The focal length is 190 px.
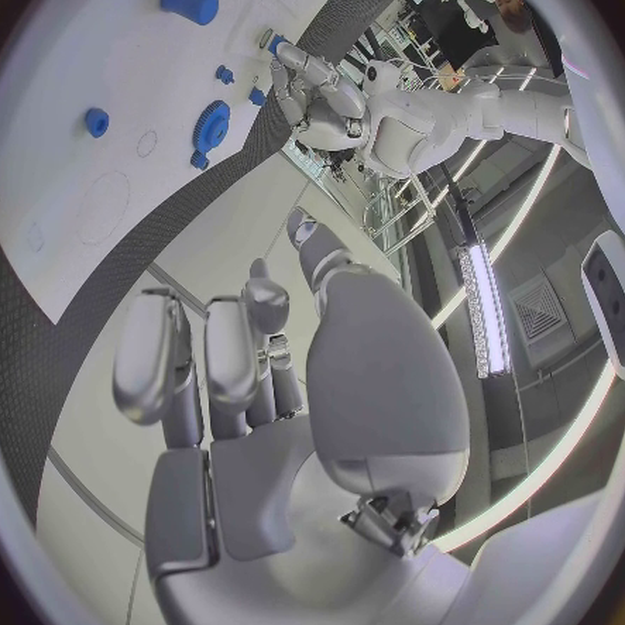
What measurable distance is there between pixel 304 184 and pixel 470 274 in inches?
48.12

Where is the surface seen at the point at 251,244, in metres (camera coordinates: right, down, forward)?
(-0.394, -0.352, 1.171)

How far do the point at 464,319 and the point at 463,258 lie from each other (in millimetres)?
2007

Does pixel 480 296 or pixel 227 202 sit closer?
pixel 480 296

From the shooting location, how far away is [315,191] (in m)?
1.29

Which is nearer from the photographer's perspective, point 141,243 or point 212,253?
point 141,243

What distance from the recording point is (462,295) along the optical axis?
143.5 centimetres

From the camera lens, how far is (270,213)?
3.982 ft

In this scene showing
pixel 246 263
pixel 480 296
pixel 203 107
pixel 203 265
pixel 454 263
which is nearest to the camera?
pixel 203 107

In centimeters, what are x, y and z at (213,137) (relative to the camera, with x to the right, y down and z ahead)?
(-12.7, -18.0, 18.5)

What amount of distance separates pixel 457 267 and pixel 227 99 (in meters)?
2.95

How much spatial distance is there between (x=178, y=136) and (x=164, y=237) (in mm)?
178

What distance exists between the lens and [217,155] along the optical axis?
0.27 m

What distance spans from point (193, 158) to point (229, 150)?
123 millimetres

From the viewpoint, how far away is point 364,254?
1360 millimetres

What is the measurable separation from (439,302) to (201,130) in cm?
286.6

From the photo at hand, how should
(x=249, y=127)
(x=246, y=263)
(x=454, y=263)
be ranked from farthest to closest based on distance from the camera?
(x=454, y=263) > (x=246, y=263) > (x=249, y=127)

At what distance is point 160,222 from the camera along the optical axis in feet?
0.75

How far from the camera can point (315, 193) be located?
129.7 cm

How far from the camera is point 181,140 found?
0.508 ft

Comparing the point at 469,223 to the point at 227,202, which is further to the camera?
the point at 227,202

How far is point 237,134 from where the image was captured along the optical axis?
0.28m

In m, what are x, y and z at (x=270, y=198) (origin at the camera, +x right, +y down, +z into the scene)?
(-0.286, -0.619, 1.181)
